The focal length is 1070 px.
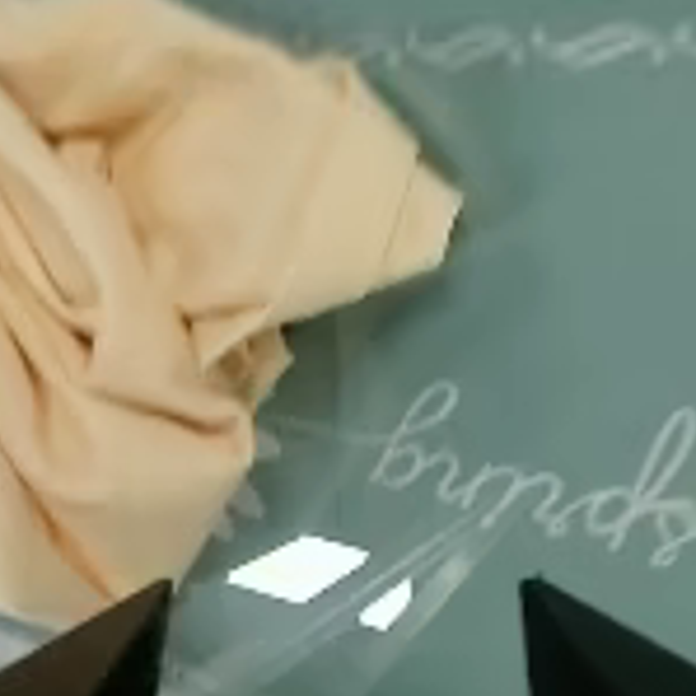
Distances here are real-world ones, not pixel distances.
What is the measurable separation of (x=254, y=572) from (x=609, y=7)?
21.7 cm

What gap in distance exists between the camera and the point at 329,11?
0.302m

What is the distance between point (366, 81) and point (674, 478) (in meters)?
0.136

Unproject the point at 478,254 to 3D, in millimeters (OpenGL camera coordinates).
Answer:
(36, 26, -295)

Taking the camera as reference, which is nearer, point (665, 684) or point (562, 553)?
point (665, 684)

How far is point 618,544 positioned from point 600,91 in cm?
12.0

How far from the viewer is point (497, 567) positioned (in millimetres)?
315

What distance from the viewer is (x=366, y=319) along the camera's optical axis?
1.054 feet

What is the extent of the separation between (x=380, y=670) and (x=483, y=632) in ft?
0.151

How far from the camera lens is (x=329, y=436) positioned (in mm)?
339

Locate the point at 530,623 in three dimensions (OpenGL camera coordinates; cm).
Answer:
(3.2, -4.9, -18.7)

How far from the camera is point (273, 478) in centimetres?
35.7

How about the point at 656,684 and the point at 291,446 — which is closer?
the point at 656,684

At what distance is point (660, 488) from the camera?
0.280 meters

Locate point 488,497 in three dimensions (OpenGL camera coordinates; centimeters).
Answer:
(4.1, -4.4, -31.1)

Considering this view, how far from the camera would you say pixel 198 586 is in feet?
1.276

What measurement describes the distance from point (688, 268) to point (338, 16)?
11.8 cm

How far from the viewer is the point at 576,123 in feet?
0.890

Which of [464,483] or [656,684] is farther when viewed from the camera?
[464,483]

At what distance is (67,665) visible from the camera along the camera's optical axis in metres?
0.149

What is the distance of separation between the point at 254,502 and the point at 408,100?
14.6 centimetres
